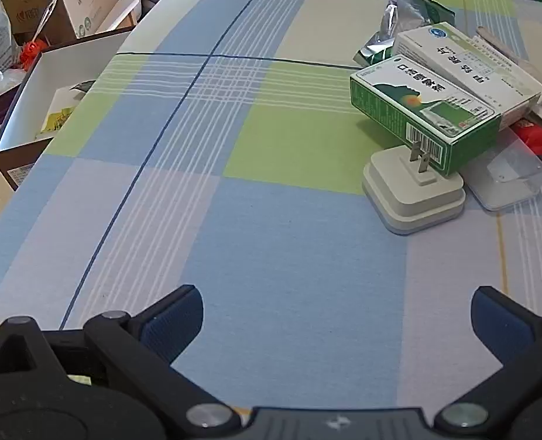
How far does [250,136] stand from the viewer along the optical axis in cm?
36.1

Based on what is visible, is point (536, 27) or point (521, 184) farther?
point (536, 27)

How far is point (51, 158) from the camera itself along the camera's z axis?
376 mm

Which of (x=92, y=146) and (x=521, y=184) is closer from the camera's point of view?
(x=521, y=184)

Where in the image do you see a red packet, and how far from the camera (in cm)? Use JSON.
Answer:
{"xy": [537, 139], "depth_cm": 29.2}

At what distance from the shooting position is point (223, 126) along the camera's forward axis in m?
0.374

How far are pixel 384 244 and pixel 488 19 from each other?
14.12 inches

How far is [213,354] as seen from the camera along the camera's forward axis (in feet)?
0.845

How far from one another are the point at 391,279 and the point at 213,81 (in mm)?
260

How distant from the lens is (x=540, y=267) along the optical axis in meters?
0.258

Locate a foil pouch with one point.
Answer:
[414,13]

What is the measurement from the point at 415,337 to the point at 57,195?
301mm

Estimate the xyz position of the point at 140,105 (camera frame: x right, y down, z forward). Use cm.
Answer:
(-12.9, -10.7, 40.4)

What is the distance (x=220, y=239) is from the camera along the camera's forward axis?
1.000ft

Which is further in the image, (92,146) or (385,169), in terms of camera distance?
(92,146)

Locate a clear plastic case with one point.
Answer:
(508, 174)

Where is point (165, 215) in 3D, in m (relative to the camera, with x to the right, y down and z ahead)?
(-0.079, -0.003, 0.323)

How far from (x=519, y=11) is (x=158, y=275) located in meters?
0.524

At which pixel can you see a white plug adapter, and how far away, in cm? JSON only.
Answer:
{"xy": [414, 192], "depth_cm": 27.4}

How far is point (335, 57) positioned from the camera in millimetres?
416

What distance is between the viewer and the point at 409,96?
28.9 cm

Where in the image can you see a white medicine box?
(464,69)

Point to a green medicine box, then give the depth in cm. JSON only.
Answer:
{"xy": [426, 113], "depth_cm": 27.5}
